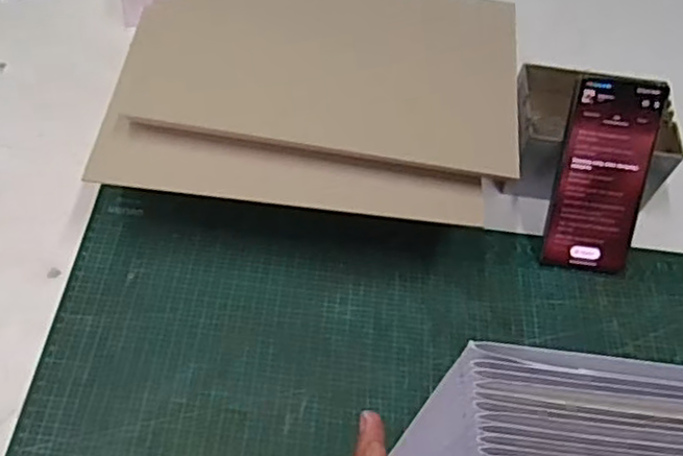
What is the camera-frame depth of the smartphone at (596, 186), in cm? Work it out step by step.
Edges: (627, 77), (577, 268)
True span parallel to the image plane ≈ 16.8 cm
Span in pixels = √((627 − 577)² + (268 − 77)²) = 197 px
Focal length ≈ 650 px
Distance from the camera = focal length × true span ÷ span in pixels = 650 × 16.8 ÷ 197 = 55.4 cm
